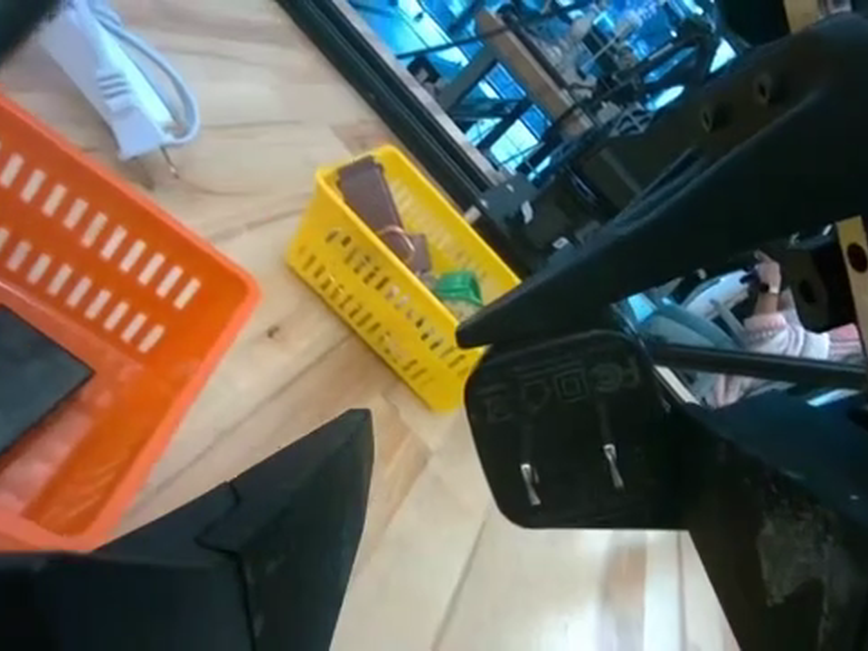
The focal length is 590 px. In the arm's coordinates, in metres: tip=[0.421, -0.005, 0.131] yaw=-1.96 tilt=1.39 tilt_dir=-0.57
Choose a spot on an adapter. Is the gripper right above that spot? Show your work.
Adapter: at (586, 443)
Going straight down, the gripper lands at: (526, 433)
Gap right in the image ≈ 0.005 m
Gap up in the image ≈ -0.006 m
Image right, in the arm's axes = (cos(yaw), sin(yaw)) = (cos(-1.96), sin(-1.96)) = (-0.379, -0.925)
Image up, in the arm's axes = (-sin(yaw), cos(yaw)) = (0.925, -0.379)
Move = gap right × image right + gap up × image up = 0.005 × (-0.379, -0.925) + (-0.006) × (0.925, -0.379) = (-0.007, -0.002) m
Target = tip + move = (0.421, -0.005) + (-0.007, -0.002) = (0.414, -0.007) m
Distance to move = √((-0.007)² + (-0.002)²) = 0.007 m
Lined up (within 0.02 m)? 0.007 < 0.02, so yes
